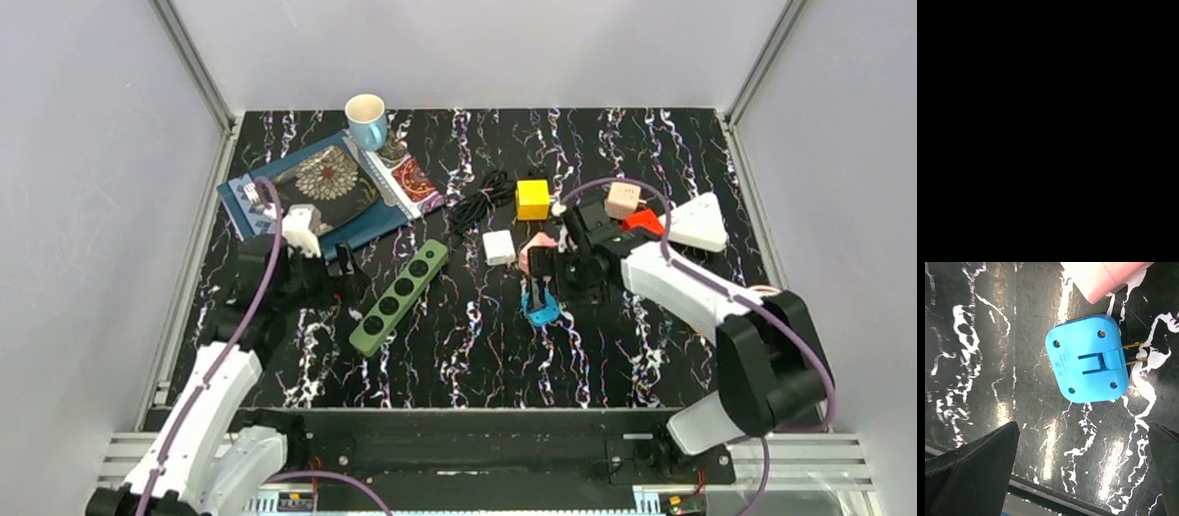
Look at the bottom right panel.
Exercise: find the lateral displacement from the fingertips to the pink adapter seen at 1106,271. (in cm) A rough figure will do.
right by 1
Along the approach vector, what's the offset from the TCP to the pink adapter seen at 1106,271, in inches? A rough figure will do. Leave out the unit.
1
